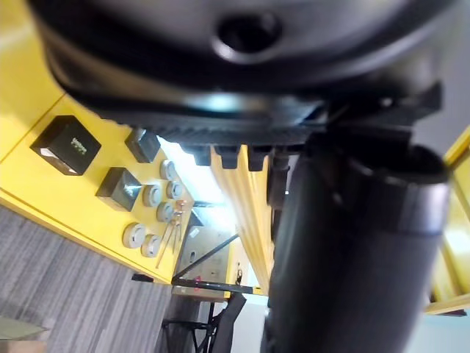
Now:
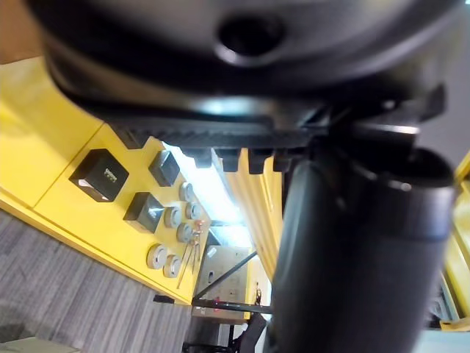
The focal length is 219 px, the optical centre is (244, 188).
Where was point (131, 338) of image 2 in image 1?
[107, 316]
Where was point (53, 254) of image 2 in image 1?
[19, 230]
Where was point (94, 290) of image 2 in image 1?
[66, 269]
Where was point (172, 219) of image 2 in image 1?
[152, 198]
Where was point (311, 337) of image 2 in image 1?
on the gripper
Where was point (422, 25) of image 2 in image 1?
on the gripper
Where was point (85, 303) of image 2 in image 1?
[56, 281]
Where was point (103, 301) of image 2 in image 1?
[77, 279]
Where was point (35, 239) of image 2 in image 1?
out of view
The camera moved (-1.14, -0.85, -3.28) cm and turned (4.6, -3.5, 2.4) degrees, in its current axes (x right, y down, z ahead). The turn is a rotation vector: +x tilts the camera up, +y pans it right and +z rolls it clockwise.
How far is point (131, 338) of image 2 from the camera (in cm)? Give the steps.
In image 1: (107, 316)
Lens distortion: small
Without the rotation = (107, 316) rotated by (-4.6, 3.5, -2.4) degrees = (124, 341)
Parallax in x = 124 - 131 = -7 px, too small to triangulate
Estimated depth ≈ 108.0 cm
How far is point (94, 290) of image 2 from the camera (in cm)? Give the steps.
In image 1: (66, 269)
Lens distortion: small
Without the rotation = (66, 269) rotated by (-4.6, 3.5, -2.4) degrees = (85, 292)
Parallax in x = 85 - 94 = -9 px, too small to triangulate
Estimated depth ≈ 88.9 cm
